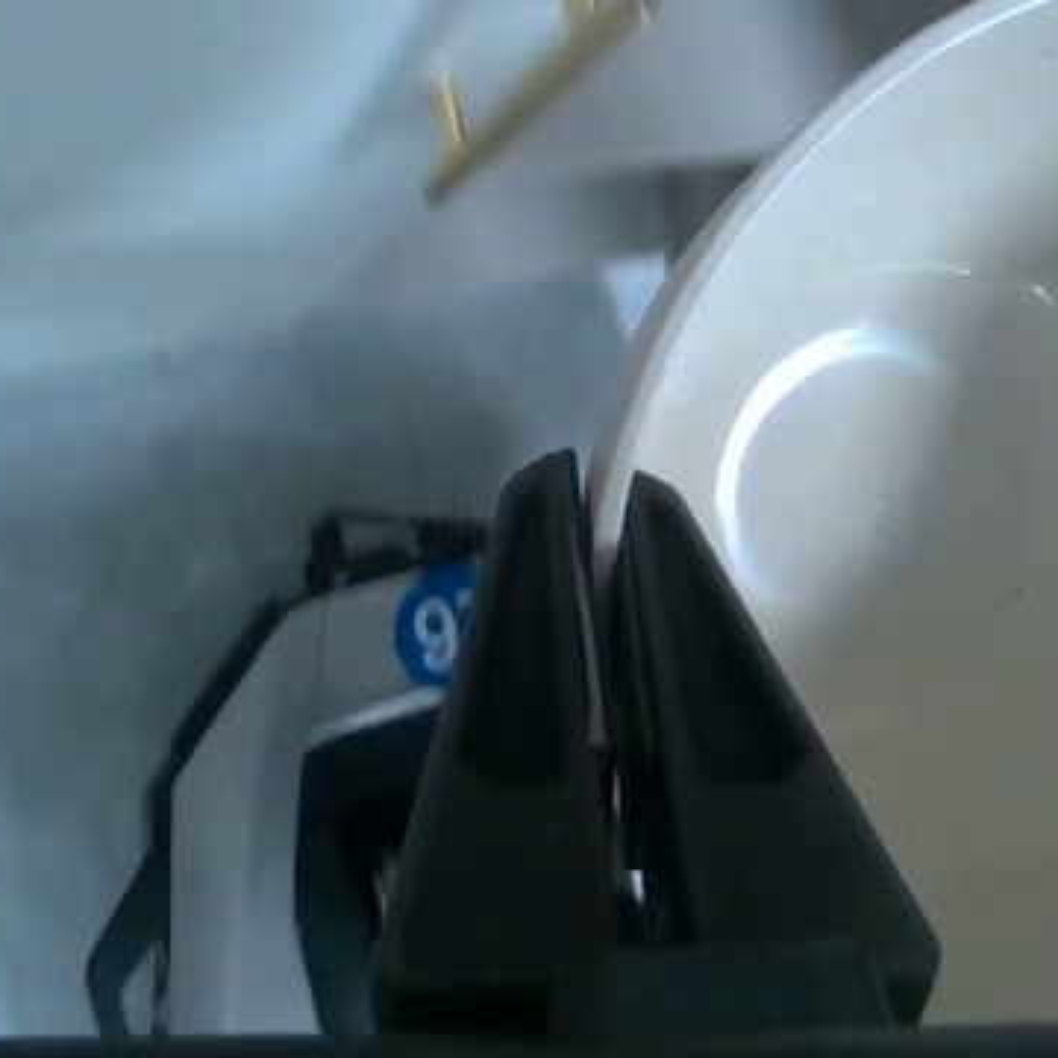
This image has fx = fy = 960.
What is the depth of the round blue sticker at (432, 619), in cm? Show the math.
Real span ≈ 8.3 cm
Opposite edges: (412, 681), (450, 566)
Span in the image = sqrt((450 - 412)^2 + (681 - 566)^2) = 121 px
Depth = focal length * real span / span in the image = 960 * 8.3 / 121 = 65.9 cm
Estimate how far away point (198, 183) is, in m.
0.370
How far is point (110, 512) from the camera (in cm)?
79.7
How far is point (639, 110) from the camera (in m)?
0.526
